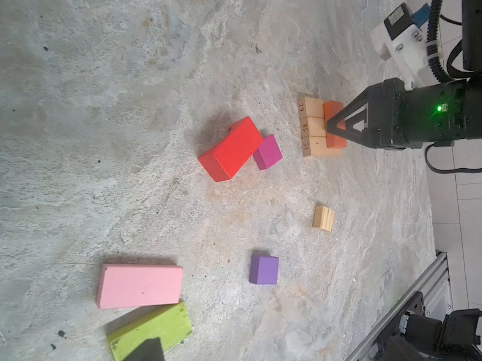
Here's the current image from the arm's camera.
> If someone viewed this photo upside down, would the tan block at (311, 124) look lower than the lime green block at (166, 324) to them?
Yes
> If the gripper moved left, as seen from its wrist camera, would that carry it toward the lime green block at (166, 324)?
Yes
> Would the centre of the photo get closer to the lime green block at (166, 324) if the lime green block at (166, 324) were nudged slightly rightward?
Yes
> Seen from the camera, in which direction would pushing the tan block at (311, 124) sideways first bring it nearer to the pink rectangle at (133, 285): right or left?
Left
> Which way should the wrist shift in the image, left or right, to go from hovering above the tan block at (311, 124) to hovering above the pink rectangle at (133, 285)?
Left
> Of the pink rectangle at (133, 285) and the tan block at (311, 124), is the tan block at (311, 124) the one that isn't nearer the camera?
Yes
